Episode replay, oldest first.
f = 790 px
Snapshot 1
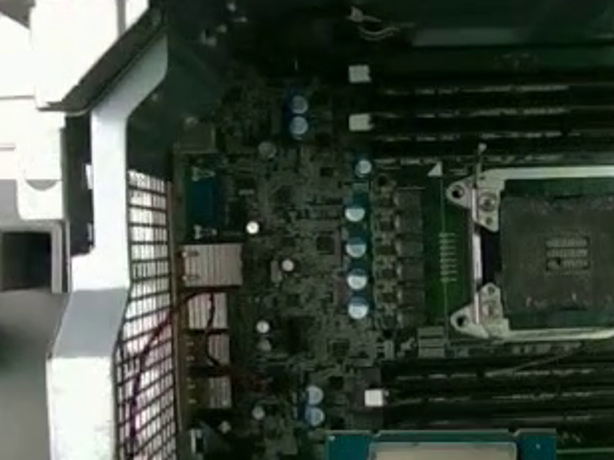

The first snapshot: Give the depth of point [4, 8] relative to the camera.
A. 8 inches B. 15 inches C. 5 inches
A
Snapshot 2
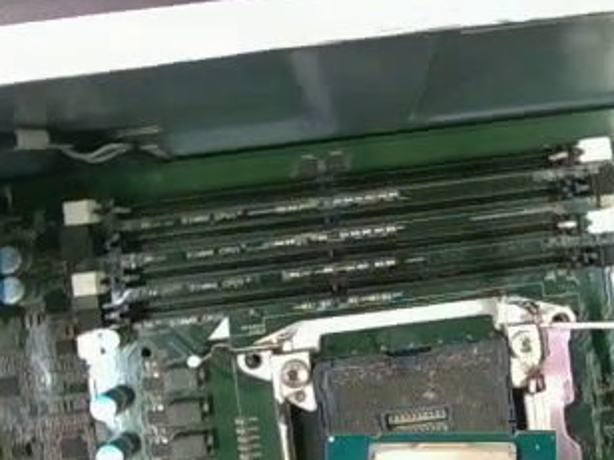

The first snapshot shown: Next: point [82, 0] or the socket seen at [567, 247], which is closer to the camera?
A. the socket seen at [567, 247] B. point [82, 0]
B
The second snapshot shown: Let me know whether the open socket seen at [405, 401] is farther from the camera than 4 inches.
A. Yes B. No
A
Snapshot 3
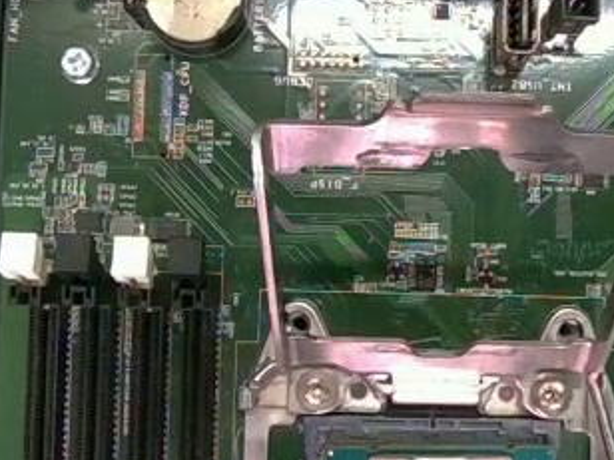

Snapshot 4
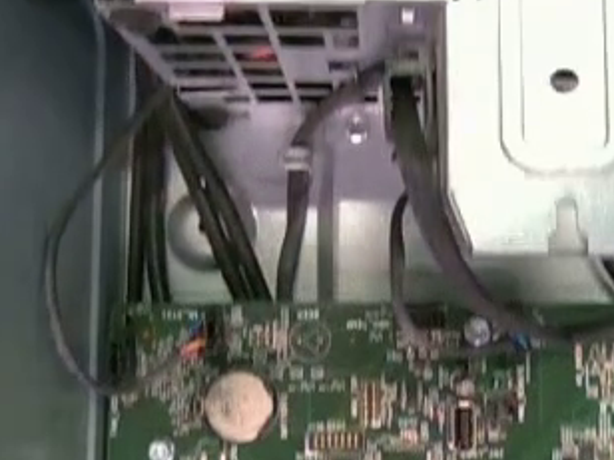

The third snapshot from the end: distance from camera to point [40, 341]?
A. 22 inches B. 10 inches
B
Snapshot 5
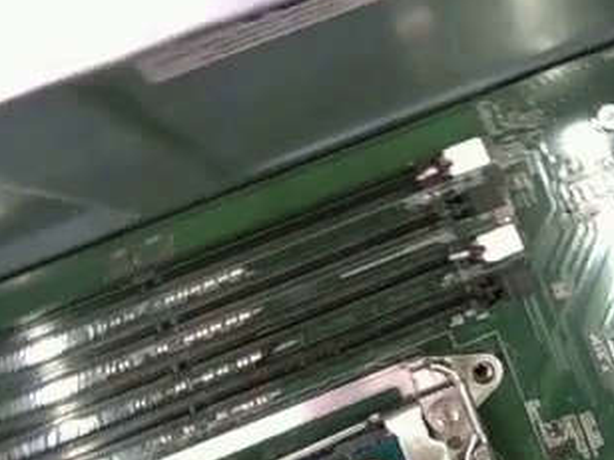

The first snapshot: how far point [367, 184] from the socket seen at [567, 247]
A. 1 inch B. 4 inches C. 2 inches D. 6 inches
B
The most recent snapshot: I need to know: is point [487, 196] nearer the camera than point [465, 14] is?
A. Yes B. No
B
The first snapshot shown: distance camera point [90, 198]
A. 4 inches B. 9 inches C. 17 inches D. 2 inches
B
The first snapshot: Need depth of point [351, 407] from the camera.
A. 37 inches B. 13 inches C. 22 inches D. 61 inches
B
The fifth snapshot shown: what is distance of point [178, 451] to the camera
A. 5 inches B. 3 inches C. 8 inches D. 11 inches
C
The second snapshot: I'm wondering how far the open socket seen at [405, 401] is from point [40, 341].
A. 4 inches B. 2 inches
A
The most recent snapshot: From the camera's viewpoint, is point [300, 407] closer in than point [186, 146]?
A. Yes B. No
B
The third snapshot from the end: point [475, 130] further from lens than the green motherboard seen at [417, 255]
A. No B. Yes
A
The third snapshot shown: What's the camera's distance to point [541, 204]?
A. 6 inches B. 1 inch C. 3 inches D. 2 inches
A
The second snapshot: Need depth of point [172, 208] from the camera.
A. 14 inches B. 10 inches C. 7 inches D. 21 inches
B
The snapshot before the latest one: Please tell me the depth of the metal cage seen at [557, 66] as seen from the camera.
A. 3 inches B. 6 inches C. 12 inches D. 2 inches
B
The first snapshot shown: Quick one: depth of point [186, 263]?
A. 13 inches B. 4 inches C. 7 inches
A
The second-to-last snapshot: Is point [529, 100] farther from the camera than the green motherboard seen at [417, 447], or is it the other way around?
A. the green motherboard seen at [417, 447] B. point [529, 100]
A
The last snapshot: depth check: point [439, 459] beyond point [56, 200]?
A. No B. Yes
B
